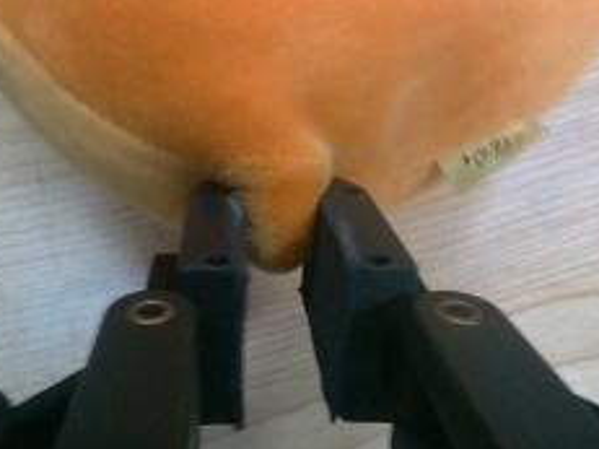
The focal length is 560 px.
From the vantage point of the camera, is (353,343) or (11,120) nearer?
(353,343)

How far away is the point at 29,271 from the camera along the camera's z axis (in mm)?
137

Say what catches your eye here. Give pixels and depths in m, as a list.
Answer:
- plush (281, 37): 0.102 m

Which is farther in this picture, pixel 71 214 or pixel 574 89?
pixel 574 89

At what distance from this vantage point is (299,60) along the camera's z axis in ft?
0.344

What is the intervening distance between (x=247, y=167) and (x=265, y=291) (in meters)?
0.051

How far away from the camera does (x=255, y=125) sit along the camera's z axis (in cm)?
9.2

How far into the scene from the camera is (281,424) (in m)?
0.127

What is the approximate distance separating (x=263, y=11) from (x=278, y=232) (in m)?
0.040

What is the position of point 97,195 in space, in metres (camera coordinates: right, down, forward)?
(-0.055, -0.008, 0.146)

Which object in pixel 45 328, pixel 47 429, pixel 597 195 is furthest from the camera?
pixel 597 195

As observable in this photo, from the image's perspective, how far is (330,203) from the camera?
96 mm

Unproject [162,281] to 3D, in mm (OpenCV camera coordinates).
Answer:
(-21, 9, 84)

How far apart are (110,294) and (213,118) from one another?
0.066 meters

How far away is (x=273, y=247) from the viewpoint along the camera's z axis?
0.099m

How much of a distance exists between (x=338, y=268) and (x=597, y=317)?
8.6 centimetres

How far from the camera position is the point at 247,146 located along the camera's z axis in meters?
0.093

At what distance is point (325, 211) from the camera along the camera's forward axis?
3.70 inches
